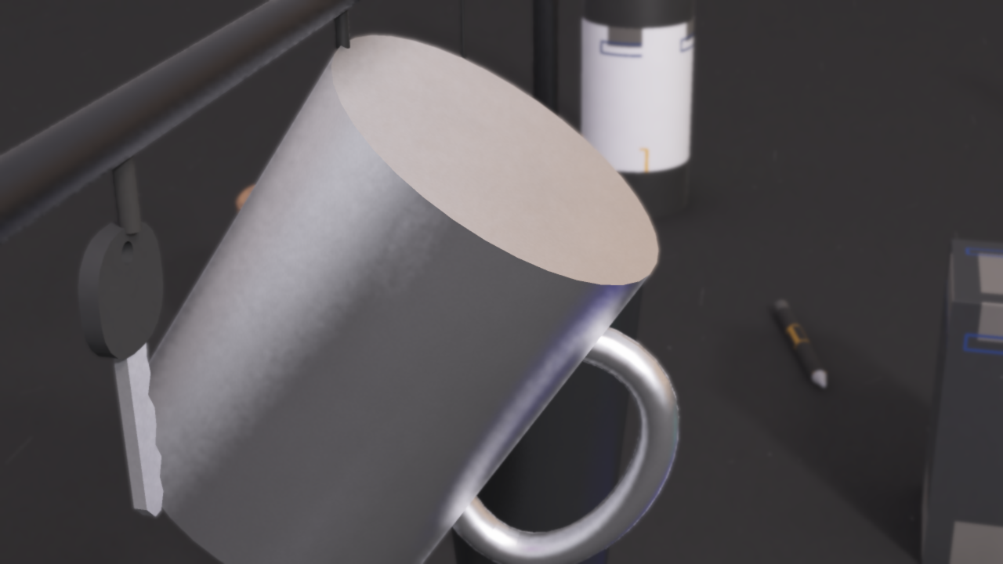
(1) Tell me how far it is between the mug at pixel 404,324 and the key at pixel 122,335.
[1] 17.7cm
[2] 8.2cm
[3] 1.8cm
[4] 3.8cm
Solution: 2
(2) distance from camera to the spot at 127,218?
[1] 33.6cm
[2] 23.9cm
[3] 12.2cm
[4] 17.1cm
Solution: 2
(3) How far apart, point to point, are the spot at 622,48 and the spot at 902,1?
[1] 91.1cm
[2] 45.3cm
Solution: 1
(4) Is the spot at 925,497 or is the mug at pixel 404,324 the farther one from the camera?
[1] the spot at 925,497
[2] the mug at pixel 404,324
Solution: 1
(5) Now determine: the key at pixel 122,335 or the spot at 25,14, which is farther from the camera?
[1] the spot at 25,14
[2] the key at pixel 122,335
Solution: 1
